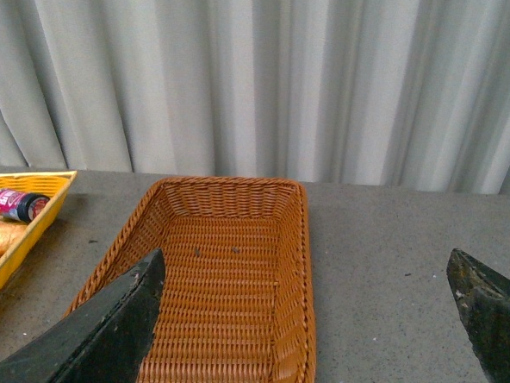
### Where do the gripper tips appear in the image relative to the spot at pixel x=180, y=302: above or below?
above

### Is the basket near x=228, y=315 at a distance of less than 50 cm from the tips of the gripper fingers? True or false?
true

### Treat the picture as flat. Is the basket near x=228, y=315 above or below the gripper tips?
below

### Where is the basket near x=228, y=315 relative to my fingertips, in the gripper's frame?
left 5.8 cm, down 26.8 cm, forward 19.2 cm

